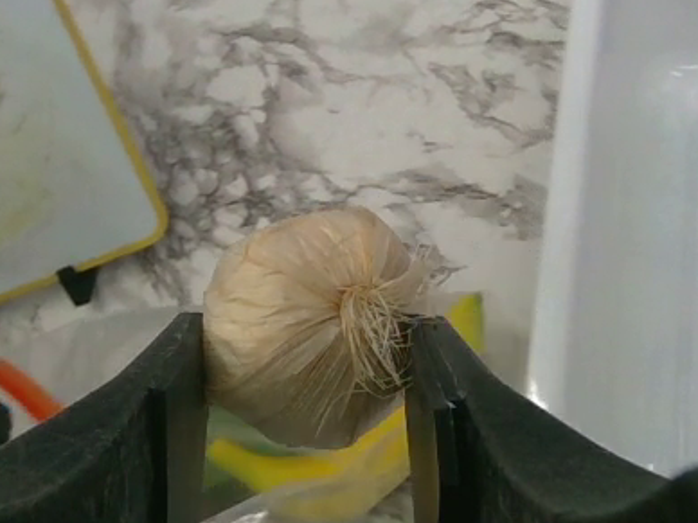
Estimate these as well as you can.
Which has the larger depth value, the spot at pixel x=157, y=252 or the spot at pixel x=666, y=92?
the spot at pixel x=157, y=252

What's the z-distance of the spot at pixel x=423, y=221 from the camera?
517 mm

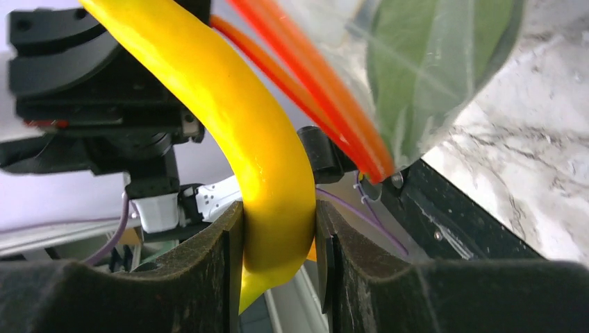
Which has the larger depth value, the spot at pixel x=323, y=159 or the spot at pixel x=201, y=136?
the spot at pixel x=323, y=159

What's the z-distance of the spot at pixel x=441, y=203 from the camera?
381 mm

